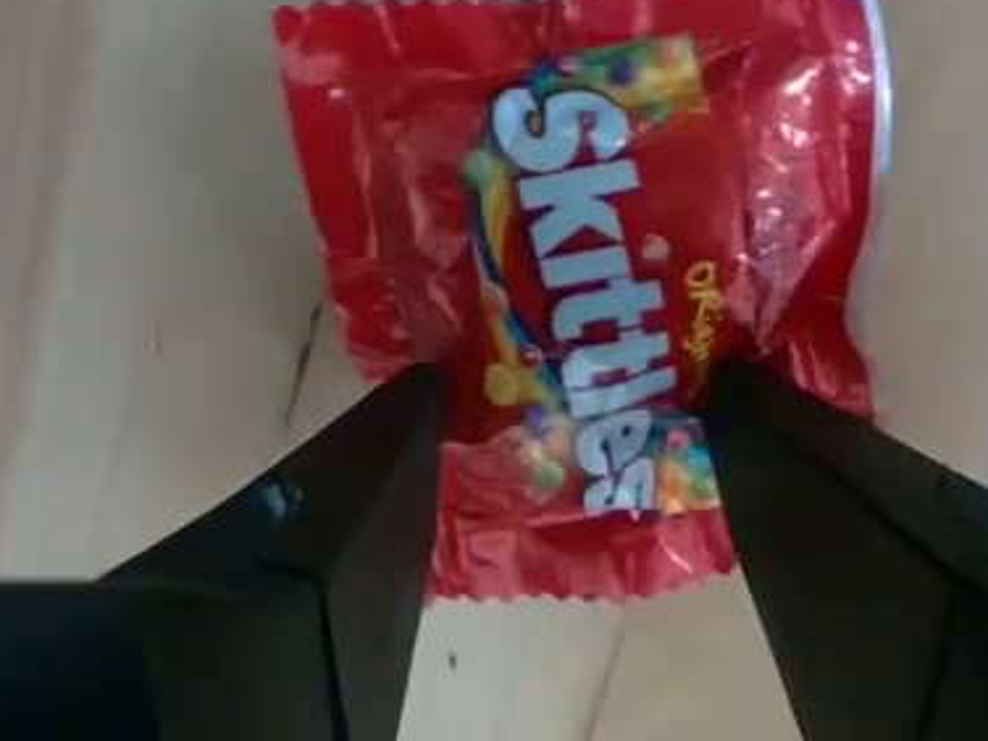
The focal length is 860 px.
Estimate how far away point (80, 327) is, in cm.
11.5
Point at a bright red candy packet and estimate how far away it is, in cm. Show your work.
Pixel: (592, 153)
Edge pixels: (339, 313), (854, 261)
Apparent span = sqrt((854 - 339)^2 + (313 - 261)^2) = 518 px
Real span: about 6.2 cm
Depth = focal length * real span / apparent span = 860 * 6.2 / 518 = 10.3 cm
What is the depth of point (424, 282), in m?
0.101
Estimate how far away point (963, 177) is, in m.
0.108
